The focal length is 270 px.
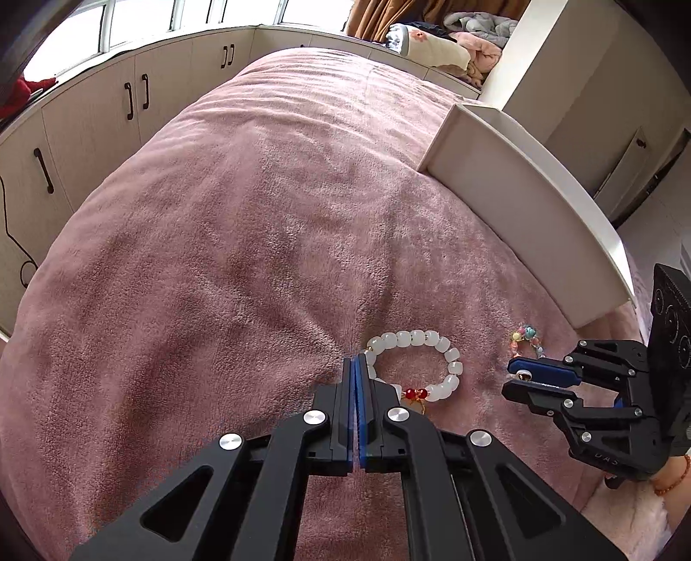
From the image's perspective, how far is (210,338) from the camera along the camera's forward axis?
0.401ft

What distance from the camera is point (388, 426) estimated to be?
0.077 meters

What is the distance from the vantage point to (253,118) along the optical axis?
22.3 cm

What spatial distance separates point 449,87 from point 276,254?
1.755 m

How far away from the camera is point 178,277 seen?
12.8 centimetres

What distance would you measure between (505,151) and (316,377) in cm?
26.0

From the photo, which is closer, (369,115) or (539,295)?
(539,295)

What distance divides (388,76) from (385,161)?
463 millimetres

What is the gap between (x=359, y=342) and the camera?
0.496 feet

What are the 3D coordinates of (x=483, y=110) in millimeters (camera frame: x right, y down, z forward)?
(179, -248, 252)

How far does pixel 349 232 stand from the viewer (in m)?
0.187

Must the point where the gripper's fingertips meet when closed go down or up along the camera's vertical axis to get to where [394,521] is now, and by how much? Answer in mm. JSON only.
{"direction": "down", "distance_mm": 91}

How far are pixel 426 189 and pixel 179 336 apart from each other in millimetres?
253

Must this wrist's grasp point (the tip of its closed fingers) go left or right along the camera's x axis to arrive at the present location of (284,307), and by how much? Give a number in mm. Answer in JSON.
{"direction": "left", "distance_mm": 35}

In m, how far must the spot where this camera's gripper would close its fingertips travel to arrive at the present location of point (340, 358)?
0.014

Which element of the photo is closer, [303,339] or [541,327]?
[303,339]

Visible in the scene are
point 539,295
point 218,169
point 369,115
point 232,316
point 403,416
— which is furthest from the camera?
point 369,115

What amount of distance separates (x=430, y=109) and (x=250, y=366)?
541mm

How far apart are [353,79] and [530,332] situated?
51.0 cm

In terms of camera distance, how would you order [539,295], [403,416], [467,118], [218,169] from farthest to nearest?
[539,295], [467,118], [218,169], [403,416]

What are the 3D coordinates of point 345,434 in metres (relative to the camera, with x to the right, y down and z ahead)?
(-0.001, 0.043, 0.075)

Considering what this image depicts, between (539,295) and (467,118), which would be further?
(539,295)

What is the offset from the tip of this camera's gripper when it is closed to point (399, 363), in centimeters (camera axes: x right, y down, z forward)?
(3.1, 0.5, 2.4)

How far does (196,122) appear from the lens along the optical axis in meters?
0.213

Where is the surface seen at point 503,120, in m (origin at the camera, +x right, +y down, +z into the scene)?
(0.235, -0.267, 0.282)

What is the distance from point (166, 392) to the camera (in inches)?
3.99

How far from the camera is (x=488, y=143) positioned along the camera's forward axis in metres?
0.207
